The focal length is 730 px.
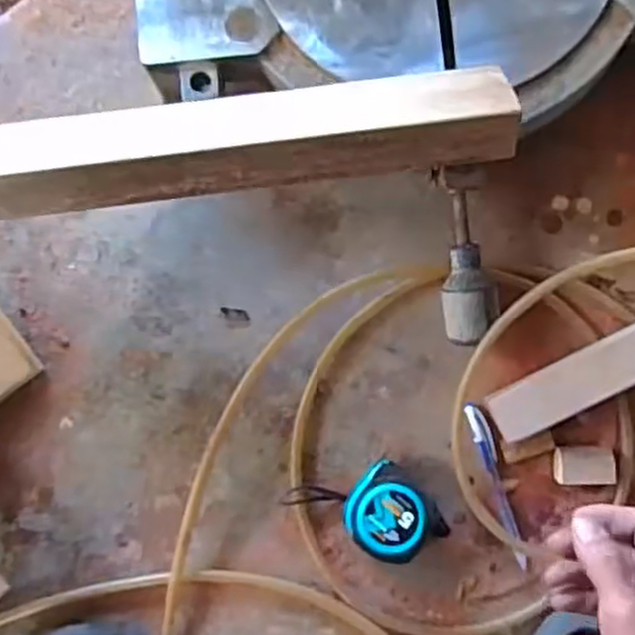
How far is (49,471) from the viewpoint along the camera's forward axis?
0.594 meters

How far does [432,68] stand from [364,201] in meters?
0.122

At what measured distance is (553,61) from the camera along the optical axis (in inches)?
20.02

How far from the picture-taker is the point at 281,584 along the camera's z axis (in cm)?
57.6

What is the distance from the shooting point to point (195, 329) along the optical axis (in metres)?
0.593

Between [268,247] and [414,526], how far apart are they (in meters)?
0.244

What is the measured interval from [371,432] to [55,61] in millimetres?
405

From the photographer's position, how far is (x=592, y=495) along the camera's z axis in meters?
0.562

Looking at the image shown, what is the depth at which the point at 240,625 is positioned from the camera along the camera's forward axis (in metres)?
0.576

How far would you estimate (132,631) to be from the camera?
0.588m

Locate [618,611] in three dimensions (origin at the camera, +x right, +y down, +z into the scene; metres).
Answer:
(0.175, 0.169, 0.420)

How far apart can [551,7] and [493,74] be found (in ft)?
0.283

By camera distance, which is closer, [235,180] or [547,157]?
[235,180]

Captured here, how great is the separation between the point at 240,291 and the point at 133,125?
15.8 centimetres

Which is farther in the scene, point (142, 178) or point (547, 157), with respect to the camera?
point (547, 157)

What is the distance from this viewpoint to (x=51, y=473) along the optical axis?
59.4 centimetres

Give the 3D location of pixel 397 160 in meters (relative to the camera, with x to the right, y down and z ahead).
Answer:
(0.056, -0.108, 0.494)

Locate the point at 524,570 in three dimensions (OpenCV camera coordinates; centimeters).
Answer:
(16.1, 19.3, 56.1)

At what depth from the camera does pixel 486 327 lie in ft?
1.754

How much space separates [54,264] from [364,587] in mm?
356
